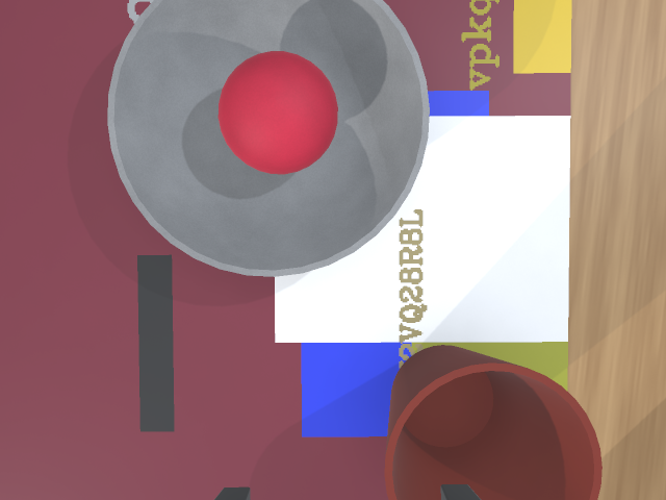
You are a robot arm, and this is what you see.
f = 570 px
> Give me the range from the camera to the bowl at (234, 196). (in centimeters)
29.9cm
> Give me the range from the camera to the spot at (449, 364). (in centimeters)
23.3cm
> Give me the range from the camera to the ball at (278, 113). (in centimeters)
24.4cm
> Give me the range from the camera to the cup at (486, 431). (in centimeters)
30.2cm
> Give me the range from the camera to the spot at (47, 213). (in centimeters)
30.5cm
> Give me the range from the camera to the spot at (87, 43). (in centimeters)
30.2cm
